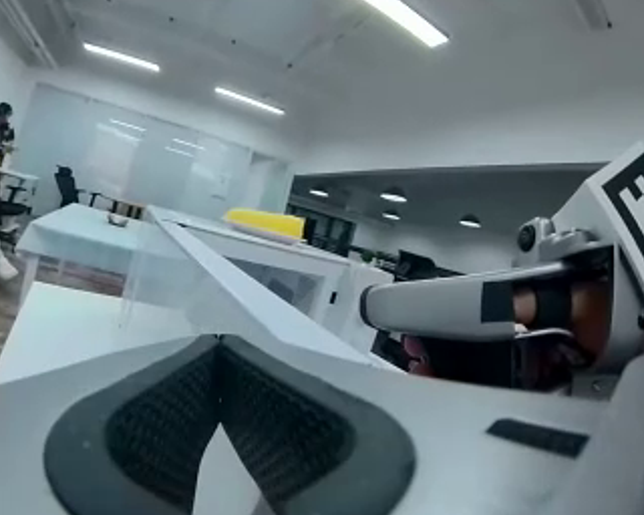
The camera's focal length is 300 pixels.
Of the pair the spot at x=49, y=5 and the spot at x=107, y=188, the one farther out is the spot at x=107, y=188.
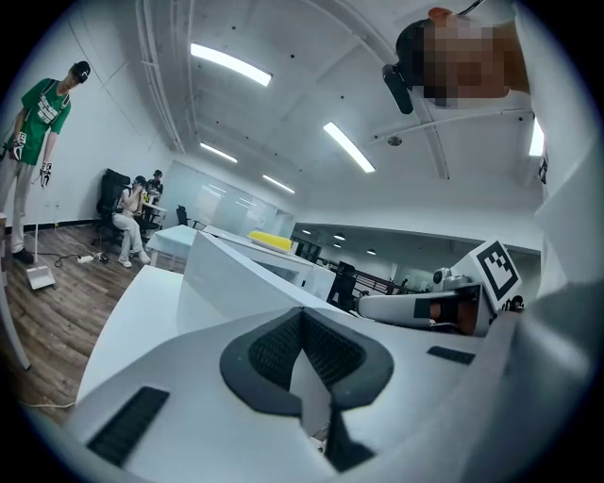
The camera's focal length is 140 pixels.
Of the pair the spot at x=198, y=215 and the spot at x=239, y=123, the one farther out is the spot at x=198, y=215.
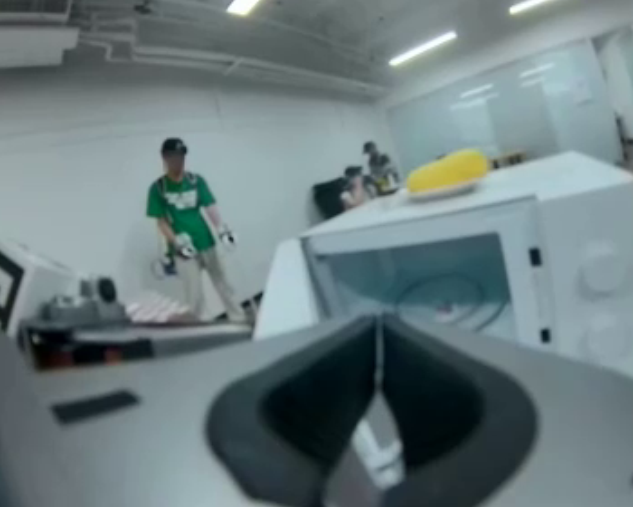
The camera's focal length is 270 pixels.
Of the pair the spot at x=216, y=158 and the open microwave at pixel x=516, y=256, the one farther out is the spot at x=216, y=158.
